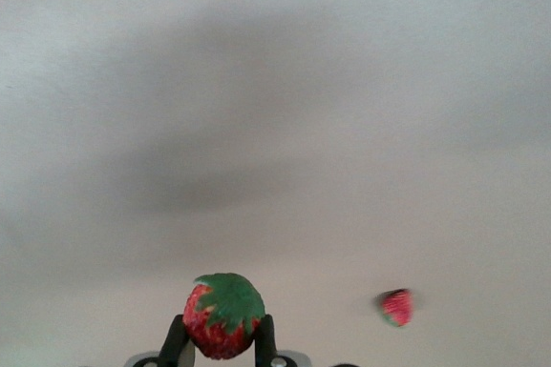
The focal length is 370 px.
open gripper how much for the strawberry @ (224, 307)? about 2.8 centimetres
